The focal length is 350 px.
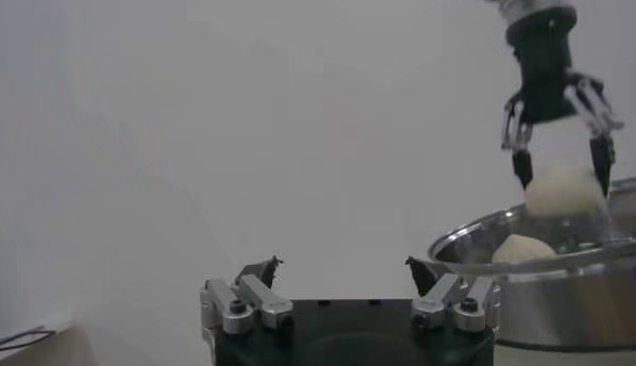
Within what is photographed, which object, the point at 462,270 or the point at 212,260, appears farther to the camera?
the point at 212,260

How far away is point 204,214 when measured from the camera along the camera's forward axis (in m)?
0.695

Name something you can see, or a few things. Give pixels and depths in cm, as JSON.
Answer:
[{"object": "steamer", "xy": [579, 296], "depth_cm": 24.8}, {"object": "baozi", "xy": [563, 189], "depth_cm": 32.5}]

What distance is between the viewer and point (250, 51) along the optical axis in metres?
0.693

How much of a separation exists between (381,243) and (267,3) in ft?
1.732

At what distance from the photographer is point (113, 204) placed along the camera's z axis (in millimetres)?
689

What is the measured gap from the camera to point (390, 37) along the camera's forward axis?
704mm

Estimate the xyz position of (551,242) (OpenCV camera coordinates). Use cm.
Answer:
(30.6, 7.7, 44.8)

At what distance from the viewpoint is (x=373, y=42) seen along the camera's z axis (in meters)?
0.704

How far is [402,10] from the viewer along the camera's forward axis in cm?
70.4

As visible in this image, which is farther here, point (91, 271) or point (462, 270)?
point (91, 271)

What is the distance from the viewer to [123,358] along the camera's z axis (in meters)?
0.691

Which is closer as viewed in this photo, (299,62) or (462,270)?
(462,270)

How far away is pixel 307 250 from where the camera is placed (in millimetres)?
702

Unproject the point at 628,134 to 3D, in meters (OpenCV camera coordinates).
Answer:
(0.660, -0.103, 0.723)

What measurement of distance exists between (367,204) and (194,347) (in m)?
0.446

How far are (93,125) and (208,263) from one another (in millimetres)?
351

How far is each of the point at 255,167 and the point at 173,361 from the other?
41.6 cm
